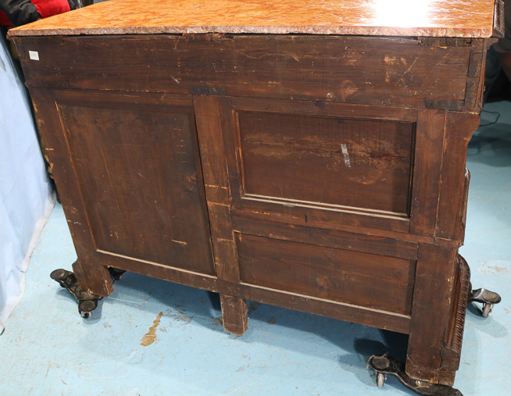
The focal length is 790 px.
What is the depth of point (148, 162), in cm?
244.8
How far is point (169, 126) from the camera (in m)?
2.350
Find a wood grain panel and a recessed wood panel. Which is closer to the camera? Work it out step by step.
Wood grain panel: pixel (253, 66), depth ~ 214.2 cm
Recessed wood panel: pixel (327, 272), depth ~ 236.8 cm
Compare the depths: 214.2 < 236.8
Closer: wood grain panel
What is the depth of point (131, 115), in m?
2.386
